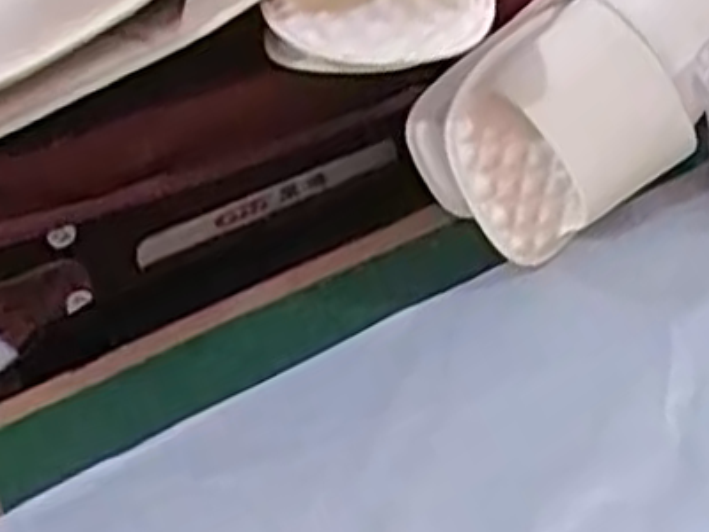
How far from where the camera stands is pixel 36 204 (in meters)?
0.507

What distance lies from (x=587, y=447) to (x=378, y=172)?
0.638 feet

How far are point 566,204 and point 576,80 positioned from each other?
2.59 inches

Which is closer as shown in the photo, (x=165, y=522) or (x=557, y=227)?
(x=165, y=522)

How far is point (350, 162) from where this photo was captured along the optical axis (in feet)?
1.910

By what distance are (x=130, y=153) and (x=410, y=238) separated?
0.159 m

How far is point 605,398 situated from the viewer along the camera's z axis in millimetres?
490

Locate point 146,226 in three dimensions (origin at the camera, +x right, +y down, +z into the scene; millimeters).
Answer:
(-96, -19, 543)

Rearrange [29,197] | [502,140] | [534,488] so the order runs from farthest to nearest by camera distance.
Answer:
[502,140]
[29,197]
[534,488]

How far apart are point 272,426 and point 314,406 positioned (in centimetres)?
2.0

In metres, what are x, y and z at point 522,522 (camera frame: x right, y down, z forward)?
(0.064, 0.097, 0.437)

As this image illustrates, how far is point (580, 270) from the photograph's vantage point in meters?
0.555

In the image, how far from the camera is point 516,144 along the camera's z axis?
1.833 feet

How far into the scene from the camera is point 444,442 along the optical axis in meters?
0.475

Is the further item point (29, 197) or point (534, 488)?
point (29, 197)

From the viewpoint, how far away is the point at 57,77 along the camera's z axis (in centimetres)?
46.7

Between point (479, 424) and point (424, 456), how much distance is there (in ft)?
0.094

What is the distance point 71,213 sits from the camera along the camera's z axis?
511 millimetres

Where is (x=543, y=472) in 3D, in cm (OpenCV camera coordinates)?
(7.5, 8.2, 45.7)

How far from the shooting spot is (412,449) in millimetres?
472

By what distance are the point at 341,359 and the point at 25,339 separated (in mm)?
143

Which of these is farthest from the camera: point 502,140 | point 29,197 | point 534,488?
point 502,140

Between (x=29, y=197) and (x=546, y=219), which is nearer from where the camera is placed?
(x=29, y=197)
